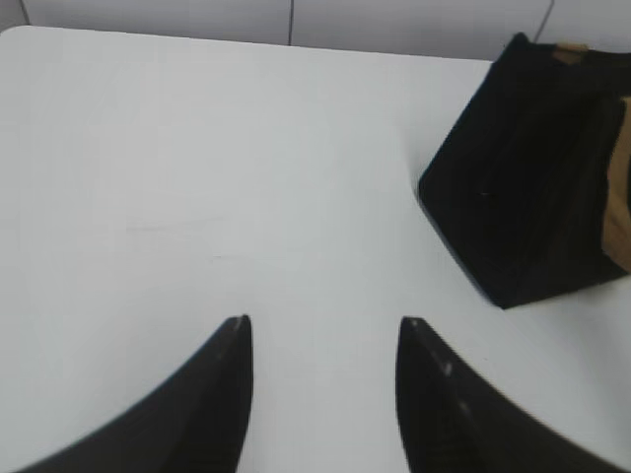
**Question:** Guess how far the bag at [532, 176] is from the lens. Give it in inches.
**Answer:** Depth: 14.3 in.

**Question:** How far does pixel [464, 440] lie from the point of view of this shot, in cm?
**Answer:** About 7.2 cm.

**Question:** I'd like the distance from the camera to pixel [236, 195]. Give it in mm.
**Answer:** Estimated at 499 mm.

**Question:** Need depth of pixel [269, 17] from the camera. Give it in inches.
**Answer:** 28.3 in, roughly.

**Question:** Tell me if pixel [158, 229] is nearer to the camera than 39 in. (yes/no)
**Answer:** Yes

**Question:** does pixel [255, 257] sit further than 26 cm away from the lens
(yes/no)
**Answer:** Yes

